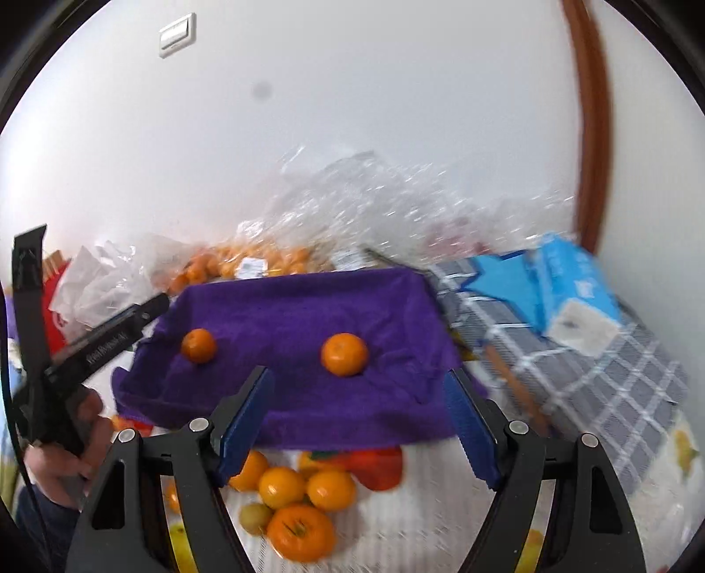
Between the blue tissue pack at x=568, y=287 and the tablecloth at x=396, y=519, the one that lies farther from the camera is the blue tissue pack.
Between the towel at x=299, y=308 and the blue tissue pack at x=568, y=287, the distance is 31.3 cm.
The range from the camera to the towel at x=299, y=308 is 34.4 cm.
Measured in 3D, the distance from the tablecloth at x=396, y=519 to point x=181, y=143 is 63.2 cm.
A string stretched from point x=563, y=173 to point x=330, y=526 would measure 64.3 cm.
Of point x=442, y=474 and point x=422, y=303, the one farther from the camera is point x=422, y=303.
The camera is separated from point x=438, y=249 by 38.0 cm.
